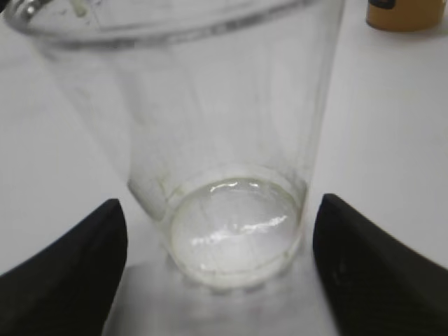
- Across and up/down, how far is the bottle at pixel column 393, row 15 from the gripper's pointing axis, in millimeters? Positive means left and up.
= -117, 62
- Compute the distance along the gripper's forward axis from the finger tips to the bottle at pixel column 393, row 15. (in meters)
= 0.146
